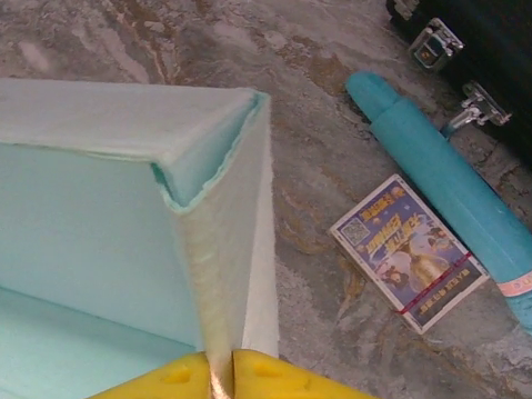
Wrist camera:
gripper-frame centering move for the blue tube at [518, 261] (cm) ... 18.0 to the right, 6.8 down
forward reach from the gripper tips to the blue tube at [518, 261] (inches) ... 6.0
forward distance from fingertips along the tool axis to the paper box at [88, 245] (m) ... 0.070
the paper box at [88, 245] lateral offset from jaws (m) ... 0.049 to the left
